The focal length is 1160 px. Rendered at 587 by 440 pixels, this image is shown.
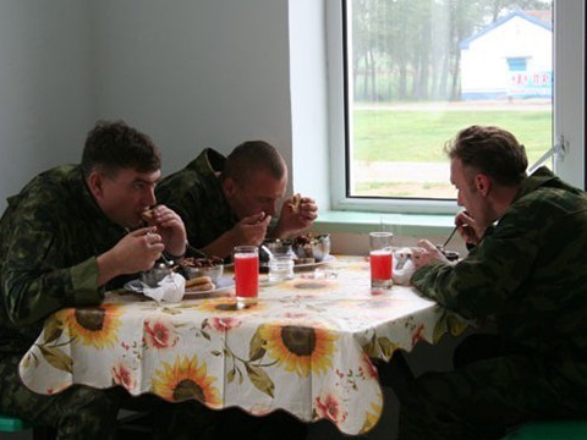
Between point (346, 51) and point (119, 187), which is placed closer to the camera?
point (119, 187)

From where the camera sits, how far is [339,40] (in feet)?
13.5

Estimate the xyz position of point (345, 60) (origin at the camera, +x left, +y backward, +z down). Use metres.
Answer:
(-0.19, -4.15, -0.57)

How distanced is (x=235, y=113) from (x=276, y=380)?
5.08 ft

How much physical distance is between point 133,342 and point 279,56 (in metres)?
1.41

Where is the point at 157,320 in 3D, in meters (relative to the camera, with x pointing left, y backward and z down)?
(0.34, -2.89, 0.25)

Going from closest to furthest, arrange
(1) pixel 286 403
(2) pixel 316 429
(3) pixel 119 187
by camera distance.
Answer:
1. (1) pixel 286 403
2. (3) pixel 119 187
3. (2) pixel 316 429

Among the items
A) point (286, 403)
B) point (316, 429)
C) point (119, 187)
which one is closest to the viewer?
point (286, 403)

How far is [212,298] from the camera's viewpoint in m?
3.12

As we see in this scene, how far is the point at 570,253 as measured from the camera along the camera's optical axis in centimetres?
291

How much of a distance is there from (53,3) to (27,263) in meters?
1.40

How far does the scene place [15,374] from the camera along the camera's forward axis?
10.5 feet

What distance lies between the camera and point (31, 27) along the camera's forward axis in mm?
4027

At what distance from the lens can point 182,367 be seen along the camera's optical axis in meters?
2.87

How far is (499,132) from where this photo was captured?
315 cm

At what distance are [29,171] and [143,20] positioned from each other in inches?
27.7

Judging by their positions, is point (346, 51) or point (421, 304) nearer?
point (421, 304)

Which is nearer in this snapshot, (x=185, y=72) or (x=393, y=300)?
(x=393, y=300)

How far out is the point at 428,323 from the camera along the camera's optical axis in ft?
9.70

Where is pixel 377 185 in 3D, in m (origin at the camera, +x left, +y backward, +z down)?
(-0.30, -4.17, -0.13)

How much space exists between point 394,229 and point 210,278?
0.83 meters

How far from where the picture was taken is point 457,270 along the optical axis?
2932mm

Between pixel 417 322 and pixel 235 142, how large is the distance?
1.40m
